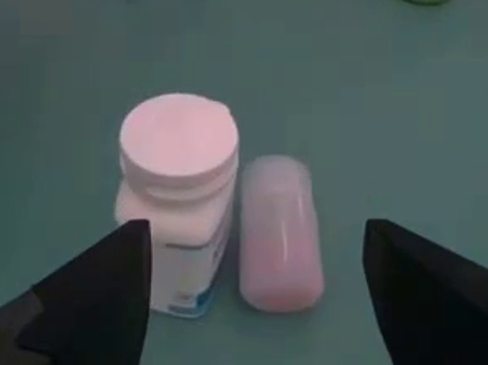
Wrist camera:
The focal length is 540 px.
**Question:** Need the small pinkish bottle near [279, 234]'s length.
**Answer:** The longest side of the small pinkish bottle near [279, 234] is approximately 0.067 m.

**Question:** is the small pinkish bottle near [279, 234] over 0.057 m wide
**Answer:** no

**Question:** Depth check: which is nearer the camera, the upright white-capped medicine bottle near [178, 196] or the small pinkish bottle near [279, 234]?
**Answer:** Measured from the camera, the closer of the upright white-capped medicine bottle near [178, 196] and the small pinkish bottle near [279, 234] is the upright white-capped medicine bottle.

